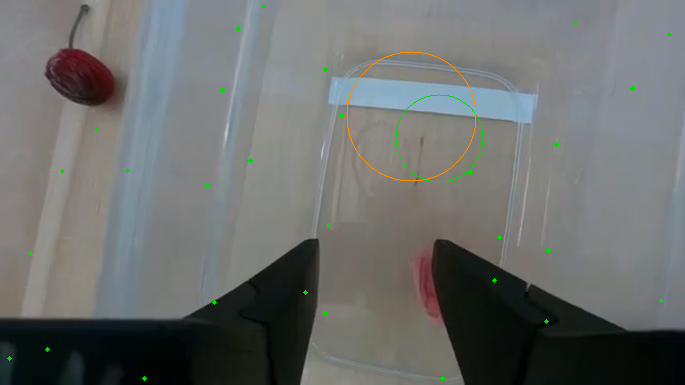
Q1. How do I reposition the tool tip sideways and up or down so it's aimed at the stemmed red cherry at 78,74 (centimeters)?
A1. 12.1 cm left, 5.4 cm up

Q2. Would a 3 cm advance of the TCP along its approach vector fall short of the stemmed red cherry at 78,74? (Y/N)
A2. Y

